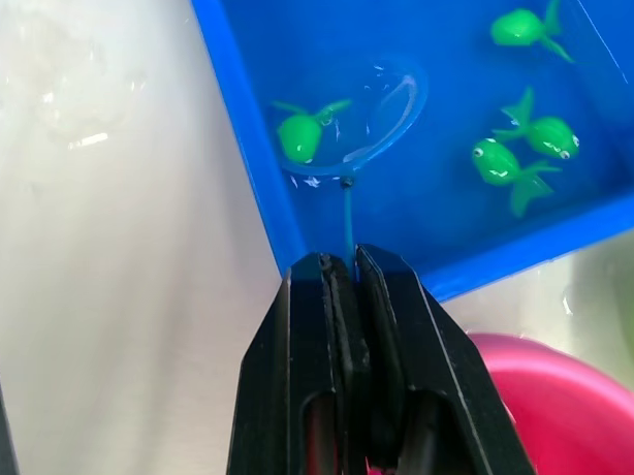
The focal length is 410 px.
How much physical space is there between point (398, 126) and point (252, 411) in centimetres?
15.1

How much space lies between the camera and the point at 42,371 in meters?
0.19

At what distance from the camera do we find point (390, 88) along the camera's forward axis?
0.601 feet

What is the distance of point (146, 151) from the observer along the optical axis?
211mm

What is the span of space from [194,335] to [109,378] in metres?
0.04

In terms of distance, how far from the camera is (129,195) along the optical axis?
0.677ft

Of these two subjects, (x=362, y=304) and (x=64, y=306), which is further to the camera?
(x=64, y=306)

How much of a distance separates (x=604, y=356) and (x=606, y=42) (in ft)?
0.48

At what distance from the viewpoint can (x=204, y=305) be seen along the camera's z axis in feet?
0.64

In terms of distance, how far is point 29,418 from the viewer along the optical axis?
18.4 centimetres

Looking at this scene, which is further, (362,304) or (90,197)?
(90,197)

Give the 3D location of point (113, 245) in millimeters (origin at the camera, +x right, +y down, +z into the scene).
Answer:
(-102, 4, 201)

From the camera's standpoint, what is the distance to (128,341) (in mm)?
191

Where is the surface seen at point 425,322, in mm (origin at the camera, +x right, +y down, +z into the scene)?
(17, 13, 64)

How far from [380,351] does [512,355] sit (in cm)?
7.0

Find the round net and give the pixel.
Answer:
(371, 113)

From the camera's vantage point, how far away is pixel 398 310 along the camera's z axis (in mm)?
65
